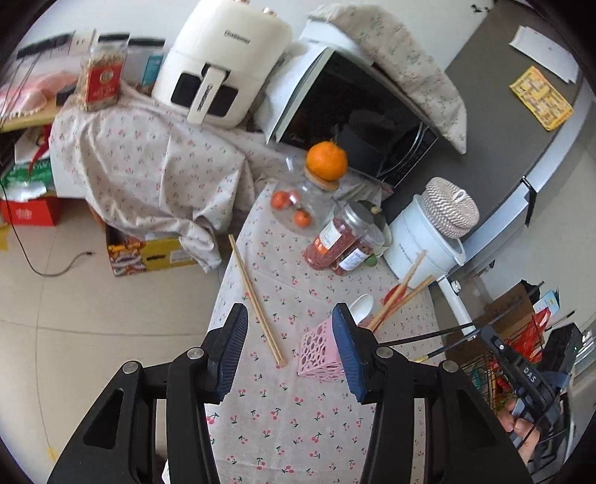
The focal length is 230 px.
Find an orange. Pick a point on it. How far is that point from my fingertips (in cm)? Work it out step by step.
Where the fingertips would meet: pixel (290, 310), depth ≈ 13.1 cm
Orange: pixel (326, 158), depth ≈ 39.1 cm
Ahead = object depth − fingertip depth = 39.1 − 13.1 = 26.0 cm
Right of the fingertips ≈ 6.4 cm
Down from the fingertips ≈ -20.4 cm
Total distance = √(ahead² + right² + down²) = √(26.0² + 6.4² + (-20.4)²) = 33.7 cm
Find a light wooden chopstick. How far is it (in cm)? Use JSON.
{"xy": [272, 343], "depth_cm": 31.7}
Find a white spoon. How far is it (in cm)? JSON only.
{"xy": [361, 308], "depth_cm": 27.8}
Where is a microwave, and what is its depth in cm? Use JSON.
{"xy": [323, 93], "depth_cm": 37.5}
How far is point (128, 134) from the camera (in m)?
0.318
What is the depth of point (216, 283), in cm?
67.8
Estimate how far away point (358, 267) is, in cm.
53.5
